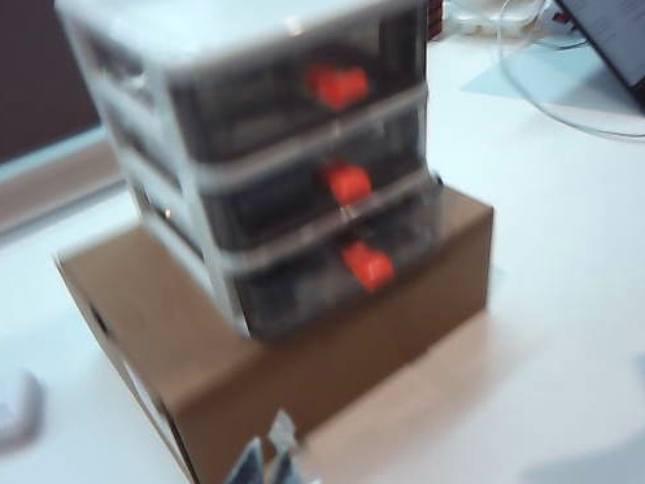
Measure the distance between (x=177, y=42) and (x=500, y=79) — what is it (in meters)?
0.584

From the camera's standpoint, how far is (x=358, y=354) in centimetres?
36.4

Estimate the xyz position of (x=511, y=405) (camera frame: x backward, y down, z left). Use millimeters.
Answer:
(-364, 101, -117)

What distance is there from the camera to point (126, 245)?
0.386 metres

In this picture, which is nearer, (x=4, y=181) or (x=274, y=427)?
(x=274, y=427)

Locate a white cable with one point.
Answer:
(576,125)

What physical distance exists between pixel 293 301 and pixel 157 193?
0.318ft

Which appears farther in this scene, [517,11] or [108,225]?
[517,11]

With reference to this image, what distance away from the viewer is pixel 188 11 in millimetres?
260

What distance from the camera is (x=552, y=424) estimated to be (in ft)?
1.148

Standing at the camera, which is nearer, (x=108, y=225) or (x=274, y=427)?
(x=274, y=427)

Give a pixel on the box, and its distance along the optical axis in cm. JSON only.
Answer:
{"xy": [291, 340], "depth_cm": 32.0}

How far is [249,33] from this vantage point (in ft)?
0.749

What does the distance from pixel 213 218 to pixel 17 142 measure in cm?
51.7

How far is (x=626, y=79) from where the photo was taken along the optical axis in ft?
2.021

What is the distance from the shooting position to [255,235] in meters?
0.273

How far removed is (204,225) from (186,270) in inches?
3.68

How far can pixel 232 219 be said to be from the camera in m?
0.263

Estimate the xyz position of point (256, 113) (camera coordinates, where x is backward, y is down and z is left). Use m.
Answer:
(-0.242, -0.053, 0.027)
